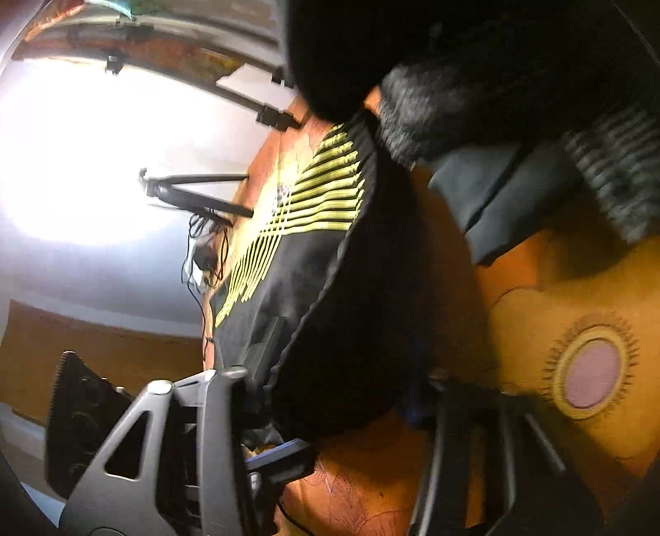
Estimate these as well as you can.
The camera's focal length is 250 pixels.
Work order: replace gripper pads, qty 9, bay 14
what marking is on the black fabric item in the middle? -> It has a set of yellow stripes across part of it.
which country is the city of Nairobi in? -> Kenya
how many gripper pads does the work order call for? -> 9 pads
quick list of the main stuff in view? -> Gripper jaws, dark fabric items, patterned cloth, black stand, cables
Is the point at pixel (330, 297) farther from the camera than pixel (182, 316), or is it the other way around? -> pixel (182, 316)
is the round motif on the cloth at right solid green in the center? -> No, its center is pinkish
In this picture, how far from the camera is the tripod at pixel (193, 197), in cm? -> ~33.8 centimetres
